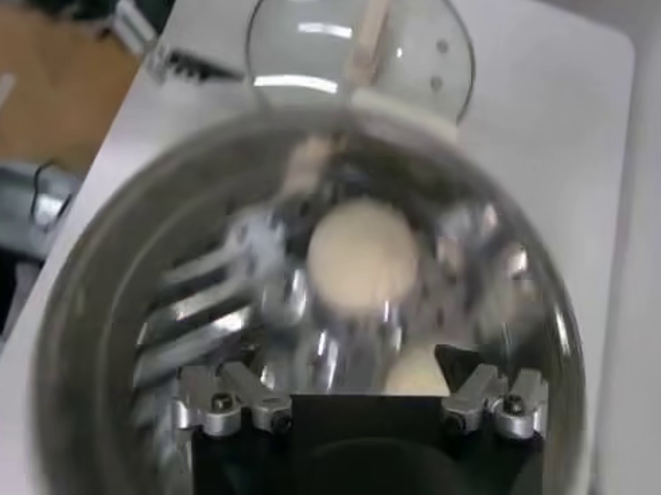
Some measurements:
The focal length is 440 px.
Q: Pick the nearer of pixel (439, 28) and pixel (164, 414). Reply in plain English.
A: I'd say pixel (164, 414).
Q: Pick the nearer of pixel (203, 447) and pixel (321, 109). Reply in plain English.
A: I'd say pixel (203, 447).
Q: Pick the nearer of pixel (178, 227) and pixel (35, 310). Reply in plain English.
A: I'd say pixel (178, 227).
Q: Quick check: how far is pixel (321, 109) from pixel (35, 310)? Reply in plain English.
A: Just about 35.5 cm.
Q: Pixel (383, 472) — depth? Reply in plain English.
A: 12.2 cm, roughly.
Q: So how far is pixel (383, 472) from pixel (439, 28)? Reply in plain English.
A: About 57.5 cm.
